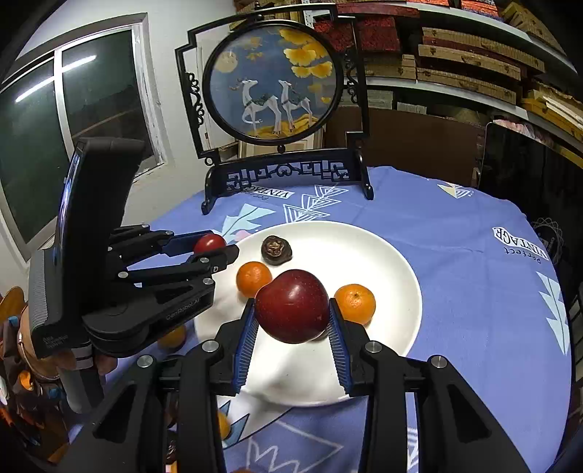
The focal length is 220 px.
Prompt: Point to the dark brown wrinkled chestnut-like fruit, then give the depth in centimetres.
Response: (276, 249), 30.5 centimetres

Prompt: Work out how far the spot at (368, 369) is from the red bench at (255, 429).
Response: I don't see any red bench in this image.

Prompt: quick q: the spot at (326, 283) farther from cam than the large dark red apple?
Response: Yes.

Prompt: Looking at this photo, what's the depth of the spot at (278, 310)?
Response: It's 10.0 centimetres away.

